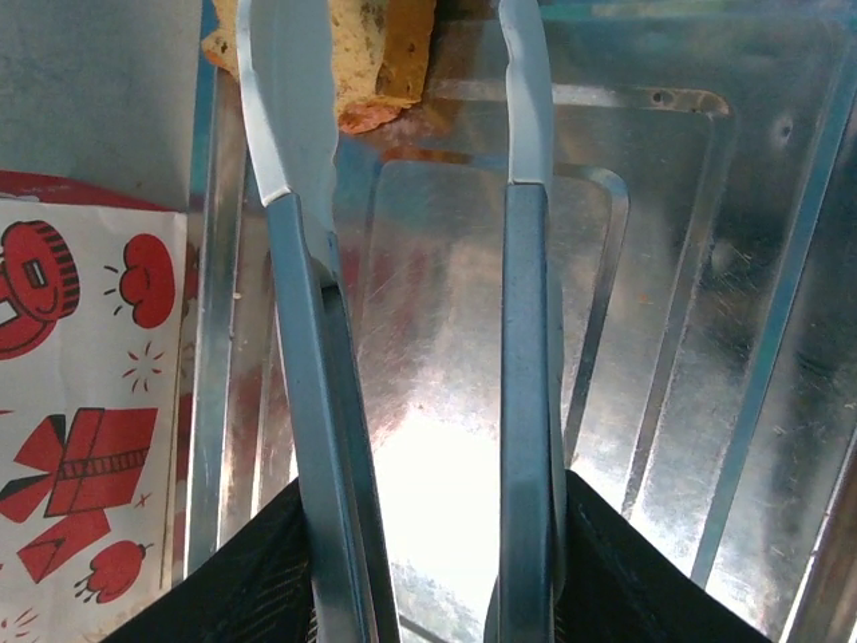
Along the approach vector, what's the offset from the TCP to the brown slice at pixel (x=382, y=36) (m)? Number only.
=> 0.101
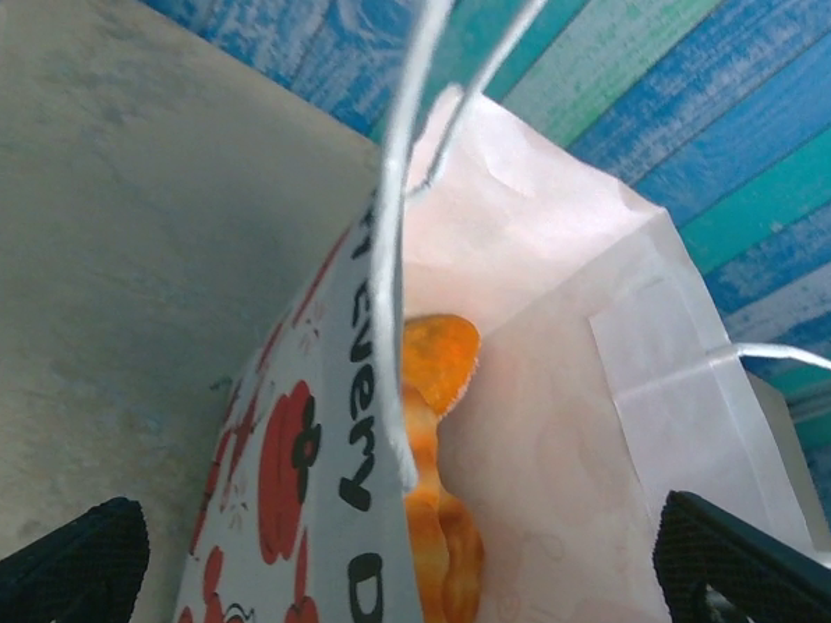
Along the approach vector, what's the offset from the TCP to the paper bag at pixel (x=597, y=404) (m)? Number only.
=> 0.126
